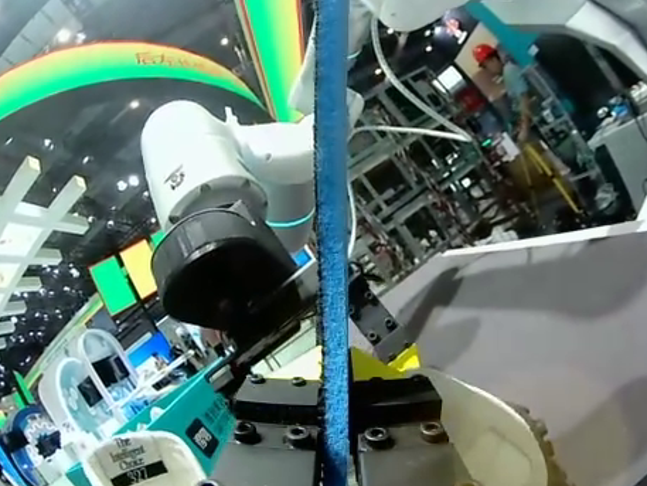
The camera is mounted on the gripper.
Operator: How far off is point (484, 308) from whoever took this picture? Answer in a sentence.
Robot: From where the picture was taken, point (484, 308) is about 0.37 m away.
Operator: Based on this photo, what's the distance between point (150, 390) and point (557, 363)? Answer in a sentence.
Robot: The segment joining point (150, 390) and point (557, 363) has a length of 6.33 m.
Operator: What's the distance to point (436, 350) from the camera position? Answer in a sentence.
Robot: Seen from the camera, point (436, 350) lies at a depth of 0.36 m.
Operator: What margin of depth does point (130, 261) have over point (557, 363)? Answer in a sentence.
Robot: Along the viewing axis, point (130, 261) lies beyond point (557, 363) by 6.06 m.
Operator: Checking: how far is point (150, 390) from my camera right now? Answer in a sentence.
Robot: From the look of it, point (150, 390) is 4.61 m from the camera.
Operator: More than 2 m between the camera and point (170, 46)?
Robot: Yes.
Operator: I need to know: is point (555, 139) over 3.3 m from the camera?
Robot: No.
